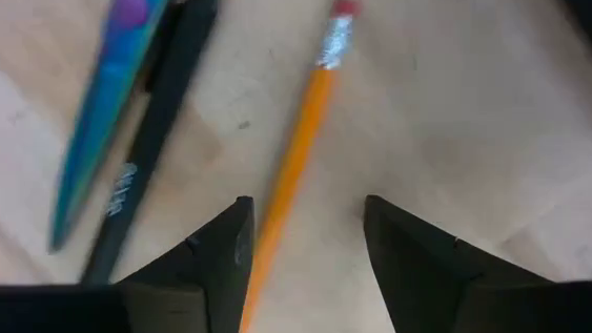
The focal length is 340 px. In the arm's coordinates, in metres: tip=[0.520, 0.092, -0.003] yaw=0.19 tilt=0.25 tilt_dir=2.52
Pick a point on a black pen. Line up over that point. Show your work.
Black pen: at (195, 22)
Where the gripper would land: (317, 215)
Offset right in the image ≈ -0.036 m
Offset up in the image ≈ 0.059 m
Image right, in the arm's axes = (cos(yaw), sin(yaw)) = (cos(0.19), sin(0.19)) = (0.982, 0.189)
Image up, in the arm's axes = (-sin(yaw), cos(yaw)) = (-0.189, 0.982)
Move = offset right * image right + offset up * image up = -0.036 * (0.982, 0.189) + 0.059 * (-0.189, 0.982) = (-0.047, 0.051) m
Goal = tip + move = (0.520, 0.092) + (-0.047, 0.051) = (0.473, 0.143) m
Length of the move = sqrt((-0.047)^2 + 0.051^2) = 0.069 m
Lined up to begin with (within 0.02 m)? 0.069 >= 0.02, so no
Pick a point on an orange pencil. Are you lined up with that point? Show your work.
Orange pencil: at (344, 11)
Where the gripper would land: (317, 215)
Offset right in the image ≈ 0.007 m
Offset up in the image ≈ 0.062 m
Image right, in the arm's axes = (cos(yaw), sin(yaw)) = (cos(0.19), sin(0.19)) = (0.982, 0.189)
Image up, in the arm's axes = (-sin(yaw), cos(yaw)) = (-0.189, 0.982)
Move = offset right * image right + offset up * image up = 0.007 * (0.982, 0.189) + 0.062 * (-0.189, 0.982) = (-0.005, 0.062) m
Goal = tip + move = (0.520, 0.092) + (-0.005, 0.062) = (0.515, 0.154) m
Length of the move = sqrt((-0.005)^2 + 0.062^2) = 0.062 m
Lined up (within 0.02 m)? 0.062 >= 0.02, so no
